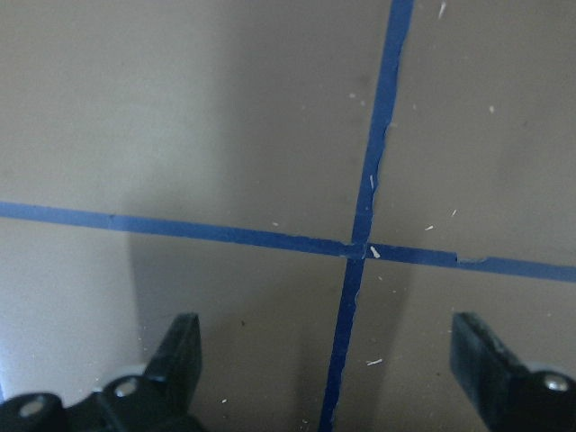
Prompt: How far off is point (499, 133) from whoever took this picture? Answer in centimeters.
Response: 20.7

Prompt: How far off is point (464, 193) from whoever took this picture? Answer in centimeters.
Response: 22.0

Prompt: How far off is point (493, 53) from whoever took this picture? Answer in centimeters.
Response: 19.3

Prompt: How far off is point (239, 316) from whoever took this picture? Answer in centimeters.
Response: 26.0

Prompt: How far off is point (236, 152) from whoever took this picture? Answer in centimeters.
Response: 22.0

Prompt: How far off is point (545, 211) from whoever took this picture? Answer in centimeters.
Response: 22.0

